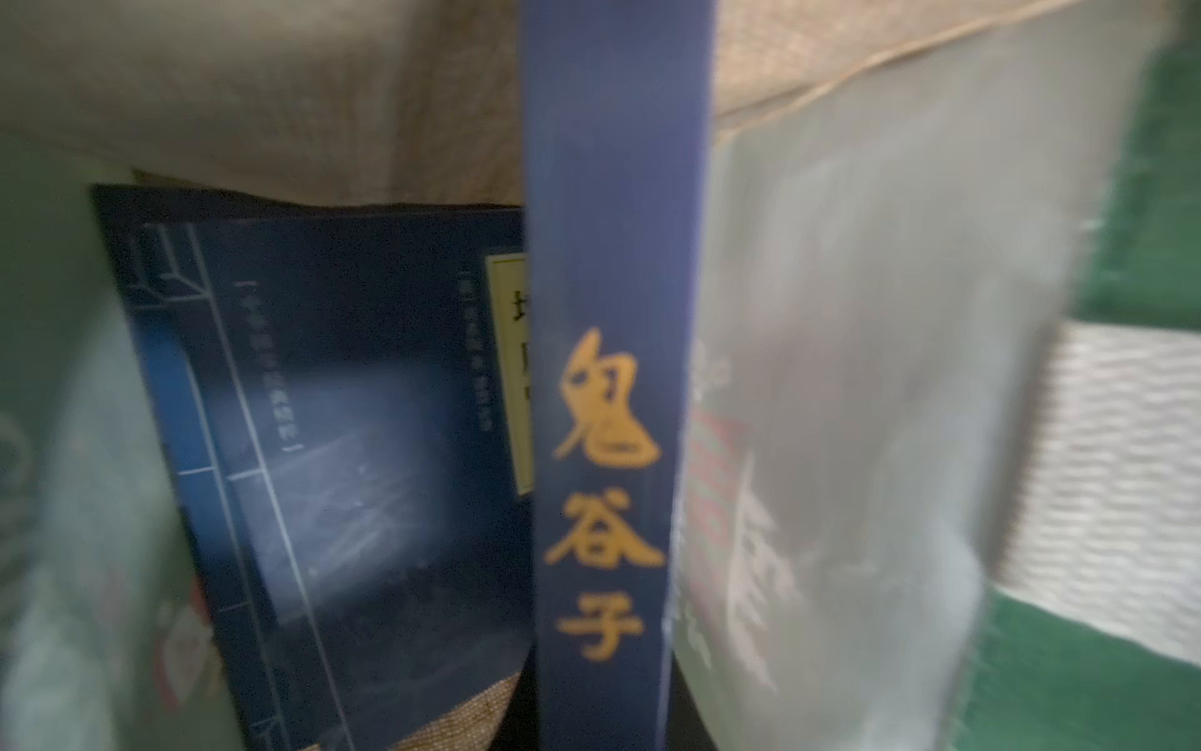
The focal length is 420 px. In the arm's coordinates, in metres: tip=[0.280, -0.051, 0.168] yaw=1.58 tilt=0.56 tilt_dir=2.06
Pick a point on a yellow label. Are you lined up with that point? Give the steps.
Yellow label: pixel (506, 267)
Going straight down, the gripper lands at: (496, 467)
Offset right in the image ≈ 0.008 m
Offset up in the image ≈ 0.073 m
Image right, in the arm's axes = (cos(yaw), sin(yaw)) = (cos(1.58), sin(1.58)) = (-0.009, 1.000)
Image up, in the arm's axes = (-sin(yaw), cos(yaw)) = (-1.000, -0.009)
Move = offset right × image right + offset up × image up = 0.008 × (-0.009, 1.000) + 0.073 × (-1.000, -0.009) = (-0.073, 0.007) m
Target = tip + move = (0.280, -0.051) + (-0.073, 0.007) = (0.207, -0.044) m
Length of the move = √((-0.073)² + 0.007²) = 0.073 m
Lined up (within 0.02 m)? 0.073 ≥ 0.02, so no
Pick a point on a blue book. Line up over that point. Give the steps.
Blue book: pixel (331, 335)
Going straight down, the gripper lands at: (496, 467)
Offset right in the image ≈ -0.050 m
Offset up in the image ≈ 0.052 m
Image right, in the arm's axes = (cos(yaw), sin(yaw)) = (cos(1.58), sin(1.58)) = (-0.009, 1.000)
Image up, in the arm's axes = (-sin(yaw), cos(yaw)) = (-1.000, -0.009)
Move = offset right × image right + offset up × image up = -0.050 × (-0.009, 1.000) + 0.052 × (-1.000, -0.009) = (-0.052, -0.050) m
Target = tip + move = (0.280, -0.051) + (-0.052, -0.050) = (0.228, -0.101) m
Length of the move = √((-0.052)² + (-0.050)²) = 0.072 m
Lined up before moving (within 0.02 m)? 0.072 ≥ 0.02, so no
